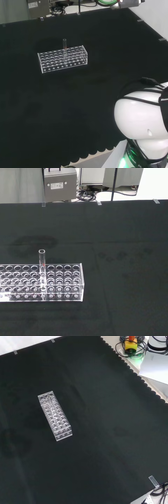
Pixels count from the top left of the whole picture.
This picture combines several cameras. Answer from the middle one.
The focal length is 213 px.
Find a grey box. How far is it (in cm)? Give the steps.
Position in the image: (59, 183)
Edge pixels: (44, 185), (76, 185)
Size in pixels = 76 - 44 = 32 px
Physical size ≈ 30.2 cm
Distance = focal length · physical size / size in pixels = 213 · 30.2 / 32 = 201.0 cm
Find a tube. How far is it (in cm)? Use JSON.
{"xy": [42, 269], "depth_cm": 57.0}
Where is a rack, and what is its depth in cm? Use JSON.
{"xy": [36, 284], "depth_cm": 59.8}
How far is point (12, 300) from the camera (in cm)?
60.5
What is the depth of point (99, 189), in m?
2.553
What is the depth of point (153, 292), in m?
0.633
